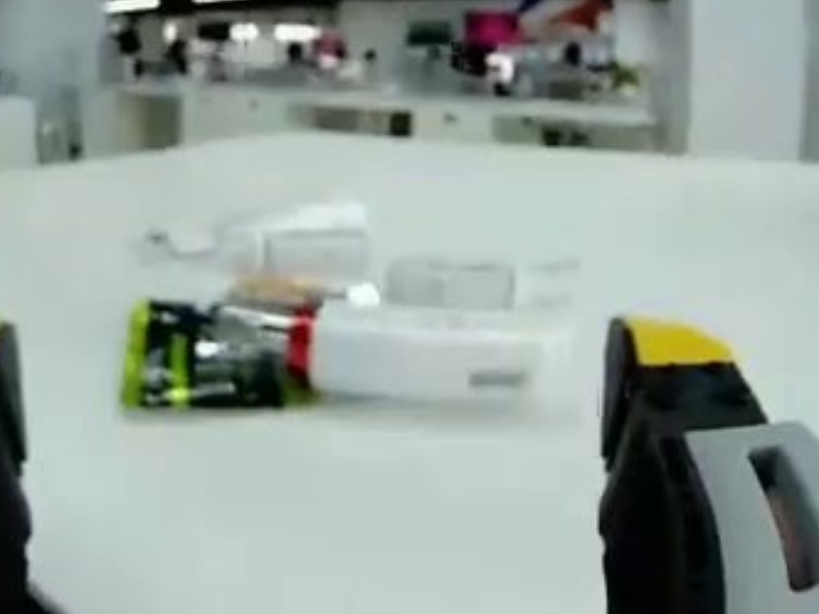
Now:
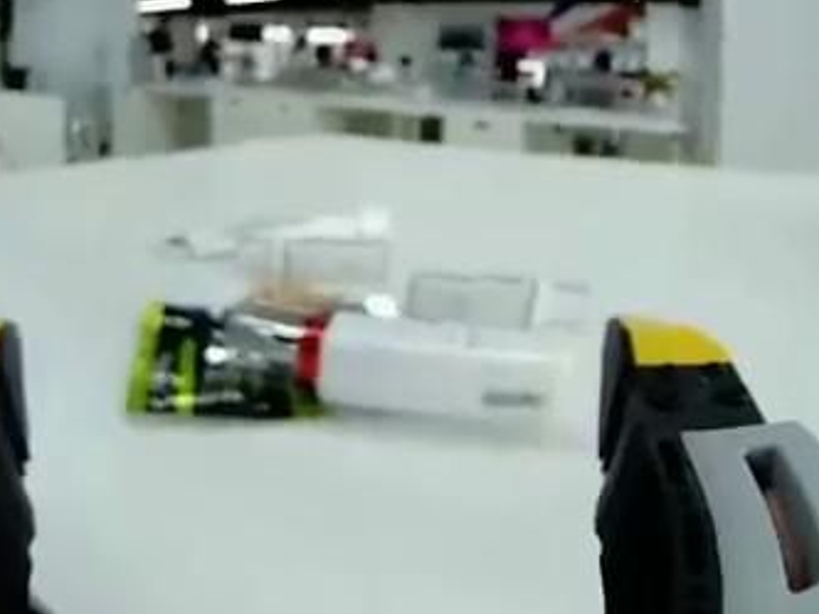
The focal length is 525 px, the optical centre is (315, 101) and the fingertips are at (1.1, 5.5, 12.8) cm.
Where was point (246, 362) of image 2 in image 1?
[237, 354]
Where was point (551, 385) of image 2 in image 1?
[535, 365]
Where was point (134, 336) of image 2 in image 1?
[124, 333]
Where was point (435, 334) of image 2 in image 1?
[420, 320]
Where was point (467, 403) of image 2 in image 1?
[456, 385]
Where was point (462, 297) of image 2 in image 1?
[441, 283]
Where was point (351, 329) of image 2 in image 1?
[339, 318]
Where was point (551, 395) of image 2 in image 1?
[535, 374]
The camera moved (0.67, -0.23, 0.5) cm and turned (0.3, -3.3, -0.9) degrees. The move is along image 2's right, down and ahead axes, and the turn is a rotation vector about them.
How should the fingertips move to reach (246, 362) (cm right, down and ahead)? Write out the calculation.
Match in image 1: (237, 354)
Lens distortion: too large to triangulate
Depth ≈ 24.5 cm
Right of the camera ≈ -3.6 cm
Down from the camera ≈ 13.4 cm
From the fingertips = (right, down, depth) − fingertips = (-3.6, 13.4, 24.5) − (1.1, 5.5, 12.8) = (-4.7, 7.9, 11.7) cm
Is that point where the fingertips would close? no
